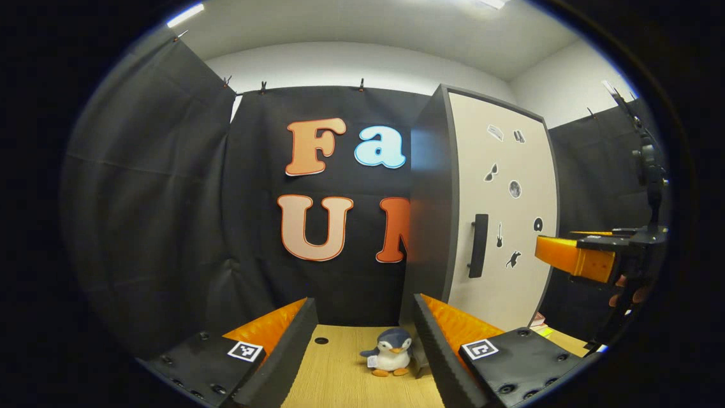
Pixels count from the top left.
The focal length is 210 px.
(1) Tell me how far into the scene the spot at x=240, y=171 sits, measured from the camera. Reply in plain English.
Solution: Roughly 84.8 cm.
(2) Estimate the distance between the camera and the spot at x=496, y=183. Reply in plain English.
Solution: The camera is 39.2 cm from the spot at x=496, y=183.
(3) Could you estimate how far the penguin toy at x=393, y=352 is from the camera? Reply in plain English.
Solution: 44.0 cm or so.
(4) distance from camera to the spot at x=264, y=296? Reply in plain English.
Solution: Estimated at 85.0 cm.
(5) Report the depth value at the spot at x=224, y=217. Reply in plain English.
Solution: Approximately 79.1 cm.
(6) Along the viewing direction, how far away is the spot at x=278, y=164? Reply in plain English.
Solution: The camera is 90.2 cm from the spot at x=278, y=164.
